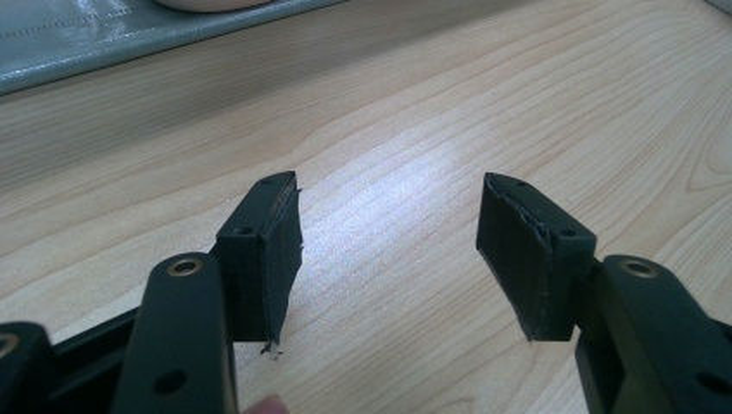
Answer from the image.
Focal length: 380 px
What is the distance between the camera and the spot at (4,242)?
It's 12.7 centimetres away.
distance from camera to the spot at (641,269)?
Approximately 7.0 centimetres.
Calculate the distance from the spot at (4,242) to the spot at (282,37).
Roughly 14.6 centimetres.
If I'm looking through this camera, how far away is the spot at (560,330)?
Roughly 8.1 centimetres.
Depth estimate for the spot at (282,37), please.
The spot at (282,37) sits about 19.6 centimetres away.
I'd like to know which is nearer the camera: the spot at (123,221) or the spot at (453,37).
the spot at (123,221)
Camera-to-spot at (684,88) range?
Approximately 25.4 centimetres.
